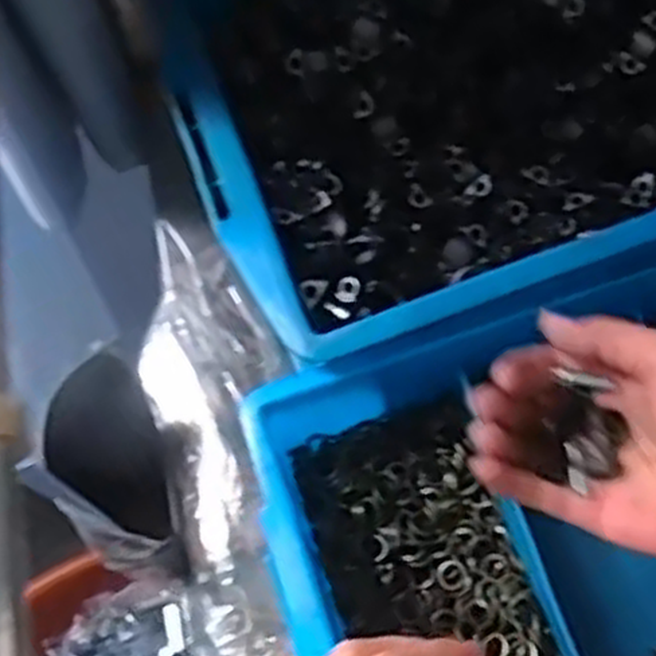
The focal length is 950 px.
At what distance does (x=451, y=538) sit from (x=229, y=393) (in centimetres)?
16.4

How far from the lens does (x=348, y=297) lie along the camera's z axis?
512 mm

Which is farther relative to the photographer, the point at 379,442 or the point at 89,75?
the point at 89,75

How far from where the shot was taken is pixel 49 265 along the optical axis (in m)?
0.519

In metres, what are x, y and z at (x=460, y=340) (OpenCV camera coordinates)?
(0.071, 0.007, 0.502)

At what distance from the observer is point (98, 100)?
2.137 feet

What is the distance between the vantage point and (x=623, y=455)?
391 mm

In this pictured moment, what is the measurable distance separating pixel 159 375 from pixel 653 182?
0.327 metres

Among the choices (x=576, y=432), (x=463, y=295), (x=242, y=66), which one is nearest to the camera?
(x=576, y=432)

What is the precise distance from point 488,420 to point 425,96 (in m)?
0.272

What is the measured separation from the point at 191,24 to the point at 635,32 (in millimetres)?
279

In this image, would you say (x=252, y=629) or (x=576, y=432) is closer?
(x=576, y=432)

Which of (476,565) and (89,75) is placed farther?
(89,75)

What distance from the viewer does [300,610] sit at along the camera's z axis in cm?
44.8

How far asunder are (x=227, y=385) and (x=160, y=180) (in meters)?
0.167

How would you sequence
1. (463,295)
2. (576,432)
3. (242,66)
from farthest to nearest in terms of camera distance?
(242,66) > (463,295) > (576,432)

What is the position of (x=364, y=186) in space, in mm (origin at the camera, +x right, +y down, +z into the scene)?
(23, -84, 566)

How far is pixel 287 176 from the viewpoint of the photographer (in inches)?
21.65

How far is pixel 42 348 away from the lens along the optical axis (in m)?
0.506

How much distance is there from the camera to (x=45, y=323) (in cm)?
50.5

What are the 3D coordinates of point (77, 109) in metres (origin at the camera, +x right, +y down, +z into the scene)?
(-0.161, -0.142, 0.642)

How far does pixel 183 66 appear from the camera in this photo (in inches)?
21.99
